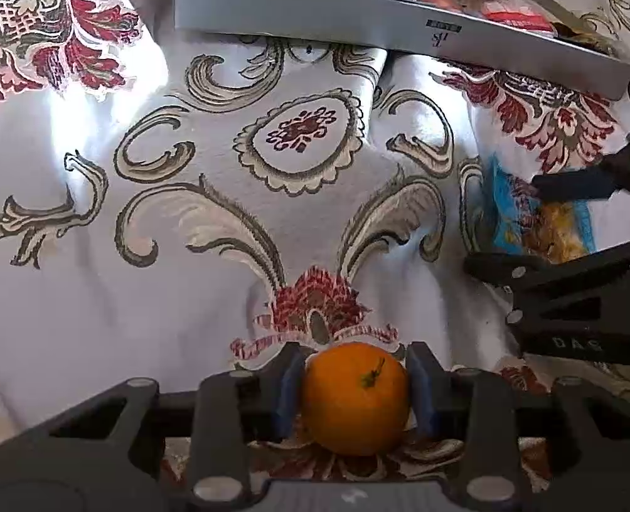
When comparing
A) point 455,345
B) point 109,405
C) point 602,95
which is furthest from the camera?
point 602,95

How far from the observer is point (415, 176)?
21.5cm

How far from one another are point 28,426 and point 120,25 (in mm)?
227

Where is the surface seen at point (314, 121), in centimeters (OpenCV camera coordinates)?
(-0.1, -6.7, 22.6)

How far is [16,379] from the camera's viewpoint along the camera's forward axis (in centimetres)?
11.9

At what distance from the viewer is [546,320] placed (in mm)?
161

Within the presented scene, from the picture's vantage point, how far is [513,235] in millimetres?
221

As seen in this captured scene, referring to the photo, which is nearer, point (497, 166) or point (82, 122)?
point (82, 122)

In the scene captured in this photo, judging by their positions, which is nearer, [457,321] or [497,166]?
[457,321]

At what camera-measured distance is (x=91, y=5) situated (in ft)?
0.740

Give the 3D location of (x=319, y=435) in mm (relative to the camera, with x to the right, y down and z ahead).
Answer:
(1, 53, 131)

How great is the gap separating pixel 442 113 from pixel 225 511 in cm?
23.3

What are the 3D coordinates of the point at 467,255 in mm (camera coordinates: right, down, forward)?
(75, 0, 223)

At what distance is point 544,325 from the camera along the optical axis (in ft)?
0.524

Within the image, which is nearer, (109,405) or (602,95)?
(109,405)

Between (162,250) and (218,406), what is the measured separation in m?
0.111

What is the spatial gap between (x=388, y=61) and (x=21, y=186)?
22.5 cm

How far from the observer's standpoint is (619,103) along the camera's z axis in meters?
0.305

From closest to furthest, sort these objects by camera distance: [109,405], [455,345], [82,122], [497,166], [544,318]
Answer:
[109,405]
[544,318]
[455,345]
[82,122]
[497,166]

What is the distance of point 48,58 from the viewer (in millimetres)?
203

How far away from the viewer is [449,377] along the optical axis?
0.358 ft

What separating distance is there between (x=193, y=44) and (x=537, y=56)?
9.31 inches
